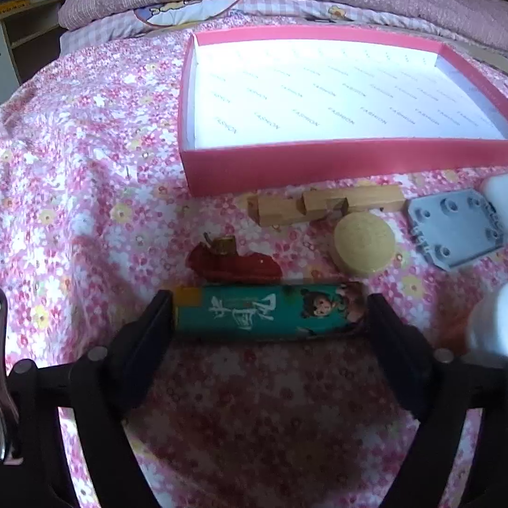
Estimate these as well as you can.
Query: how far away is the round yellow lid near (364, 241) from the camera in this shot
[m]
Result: ~0.124m
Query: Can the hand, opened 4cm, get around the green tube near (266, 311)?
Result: yes
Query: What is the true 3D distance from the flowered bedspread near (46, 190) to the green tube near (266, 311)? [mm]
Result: ~160mm
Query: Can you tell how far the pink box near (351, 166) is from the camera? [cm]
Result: ~14.6cm
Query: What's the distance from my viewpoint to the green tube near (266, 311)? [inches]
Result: ~4.2in
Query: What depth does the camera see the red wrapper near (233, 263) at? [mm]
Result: ~121mm
